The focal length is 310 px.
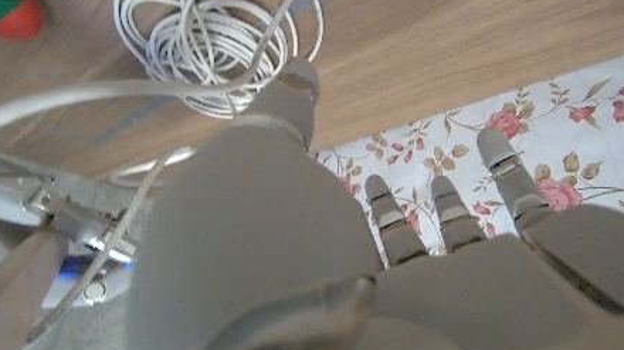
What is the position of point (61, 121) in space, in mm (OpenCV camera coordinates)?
(-424, -84, 613)

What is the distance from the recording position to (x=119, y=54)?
1.485 feet

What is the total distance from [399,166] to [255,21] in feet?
0.95

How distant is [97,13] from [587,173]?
23.04 inches

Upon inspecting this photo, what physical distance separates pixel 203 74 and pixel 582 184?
477mm

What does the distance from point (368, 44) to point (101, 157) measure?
2.054ft

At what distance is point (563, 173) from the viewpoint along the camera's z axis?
339 millimetres

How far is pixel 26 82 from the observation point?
0.53 metres

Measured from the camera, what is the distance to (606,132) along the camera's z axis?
322 millimetres

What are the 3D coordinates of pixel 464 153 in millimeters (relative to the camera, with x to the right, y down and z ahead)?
(226, -29, 436)

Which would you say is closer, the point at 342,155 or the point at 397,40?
the point at 397,40

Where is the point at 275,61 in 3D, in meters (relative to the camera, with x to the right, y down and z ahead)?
(-0.042, -0.130, 0.408)

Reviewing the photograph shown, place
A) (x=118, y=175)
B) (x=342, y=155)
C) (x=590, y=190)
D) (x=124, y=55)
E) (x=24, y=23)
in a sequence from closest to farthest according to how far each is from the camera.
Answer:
(x=590, y=190)
(x=24, y=23)
(x=124, y=55)
(x=342, y=155)
(x=118, y=175)

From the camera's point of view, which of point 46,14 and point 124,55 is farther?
point 124,55

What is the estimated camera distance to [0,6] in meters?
0.34

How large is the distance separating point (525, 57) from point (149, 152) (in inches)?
26.73

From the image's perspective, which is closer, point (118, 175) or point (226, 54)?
point (226, 54)

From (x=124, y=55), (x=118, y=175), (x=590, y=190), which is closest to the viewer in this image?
(x=590, y=190)

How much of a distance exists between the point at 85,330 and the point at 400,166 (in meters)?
0.81

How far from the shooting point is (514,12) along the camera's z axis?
1.026 feet

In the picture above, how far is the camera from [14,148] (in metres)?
0.72

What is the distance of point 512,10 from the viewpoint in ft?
1.02

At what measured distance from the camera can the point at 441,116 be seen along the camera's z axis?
480mm
